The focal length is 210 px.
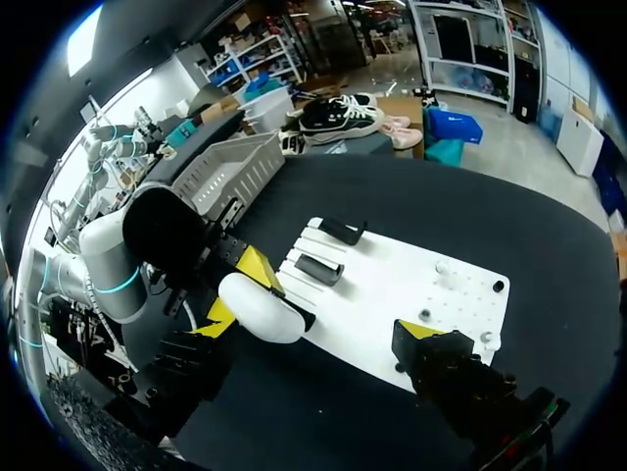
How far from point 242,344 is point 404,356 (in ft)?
0.79

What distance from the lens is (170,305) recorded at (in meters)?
0.16

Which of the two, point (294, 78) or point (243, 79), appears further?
point (243, 79)

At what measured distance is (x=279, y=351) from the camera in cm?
23.5

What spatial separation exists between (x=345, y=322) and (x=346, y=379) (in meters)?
0.07

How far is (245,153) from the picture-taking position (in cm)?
52.0

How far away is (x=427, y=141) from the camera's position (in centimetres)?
100.2

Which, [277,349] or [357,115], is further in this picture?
[357,115]

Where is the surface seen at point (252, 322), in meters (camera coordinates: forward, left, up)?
(0.101, 0.035, -0.040)

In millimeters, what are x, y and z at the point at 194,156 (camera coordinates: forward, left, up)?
(970, 720, 525)

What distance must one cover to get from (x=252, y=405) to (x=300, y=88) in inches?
122.23

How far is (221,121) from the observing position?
116.7 centimetres

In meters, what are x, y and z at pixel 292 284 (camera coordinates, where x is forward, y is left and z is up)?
(0.272, 0.034, -0.050)

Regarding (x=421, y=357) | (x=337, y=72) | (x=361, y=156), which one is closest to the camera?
(x=421, y=357)

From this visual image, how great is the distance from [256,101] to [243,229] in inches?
58.31

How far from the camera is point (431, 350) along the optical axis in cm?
6.5

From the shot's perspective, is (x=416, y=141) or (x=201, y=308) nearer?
(x=201, y=308)

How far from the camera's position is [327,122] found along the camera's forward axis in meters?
0.59

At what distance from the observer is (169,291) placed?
1.232 feet

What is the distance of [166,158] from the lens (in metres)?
1.20

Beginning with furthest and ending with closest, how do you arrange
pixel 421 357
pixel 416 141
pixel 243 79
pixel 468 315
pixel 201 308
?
pixel 243 79 > pixel 416 141 > pixel 201 308 > pixel 468 315 > pixel 421 357

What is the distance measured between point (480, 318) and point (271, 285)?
0.22 metres

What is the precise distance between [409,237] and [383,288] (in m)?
0.08
